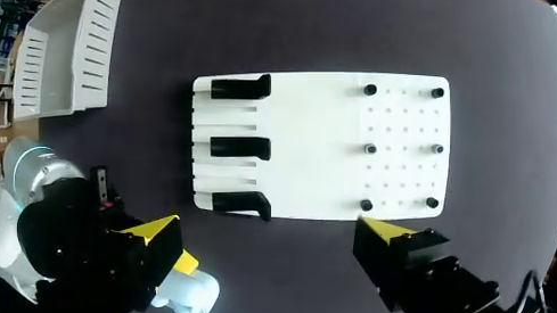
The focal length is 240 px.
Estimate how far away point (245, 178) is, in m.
0.263
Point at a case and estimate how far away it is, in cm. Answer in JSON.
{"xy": [189, 294], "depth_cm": 11.0}
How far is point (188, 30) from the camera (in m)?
0.281
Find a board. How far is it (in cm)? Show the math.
Location: (318, 146)
Edge pixels: (321, 72), (321, 220)
Size in pixels = 220 - 72 = 148 px
Actual size ~ 15.9 cm
Depth = focal length * actual size / size in pixels = 240 * 15.9 / 148 = 25.8 cm
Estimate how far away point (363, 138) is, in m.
0.238
